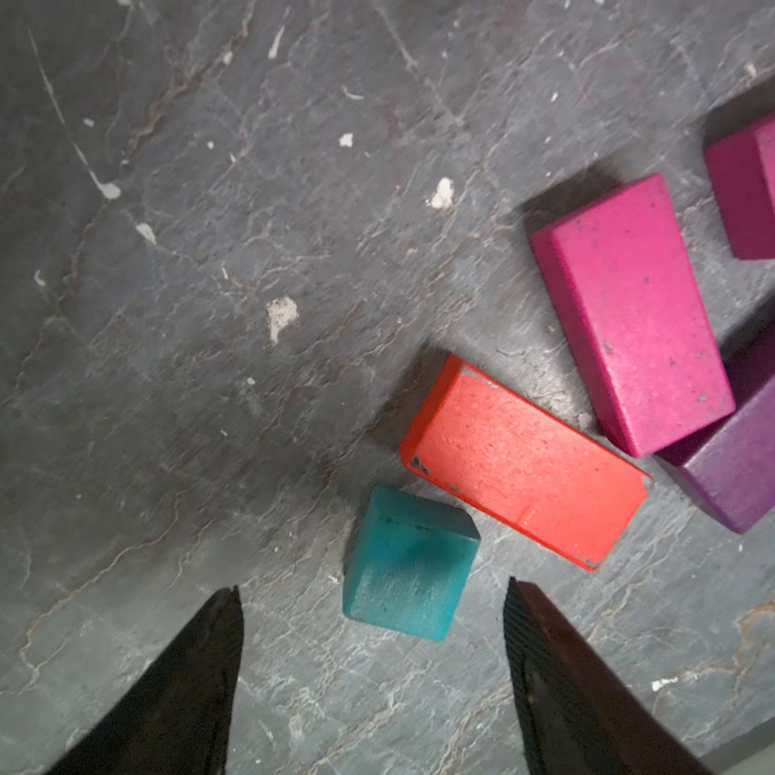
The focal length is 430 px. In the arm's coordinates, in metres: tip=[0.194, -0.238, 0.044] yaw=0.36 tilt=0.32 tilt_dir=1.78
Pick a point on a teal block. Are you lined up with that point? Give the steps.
Teal block: pixel (409, 564)
Where the gripper would land: (370, 564)
Offset right in the picture ≈ 0.011 m
Offset up in the picture ≈ 0.000 m
Picture right, in the arm's axes = (cos(yaw), sin(yaw)) = (cos(0.36), sin(0.36)) = (0.936, 0.352)
Picture up, in the arm's axes = (-sin(yaw), cos(yaw)) = (-0.352, 0.936)
Move = offset right × picture right + offset up × picture up = 0.011 × (0.936, 0.352) + 0.000 × (-0.352, 0.936) = (0.010, 0.004) m
Target = tip + move = (0.194, -0.238) + (0.010, 0.004) = (0.204, -0.234) m
Distance to move = √(0.010² + 0.004²) = 0.011 m
Lined up (within 0.02 m)? 0.011 < 0.02, so yes
